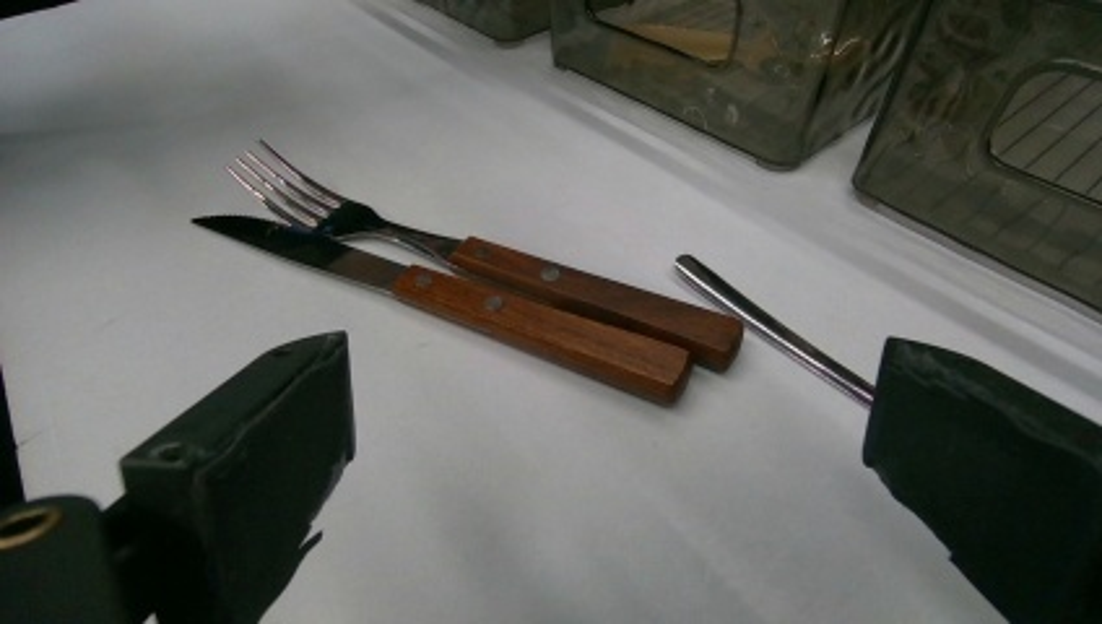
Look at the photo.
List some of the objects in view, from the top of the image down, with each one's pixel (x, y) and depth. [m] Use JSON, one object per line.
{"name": "gray transparent plastic bin", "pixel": [778, 81], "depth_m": 0.206}
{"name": "gray transparent plastic bin", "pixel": [986, 139], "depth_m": 0.167}
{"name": "silver metal utensil", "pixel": [708, 282], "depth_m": 0.185}

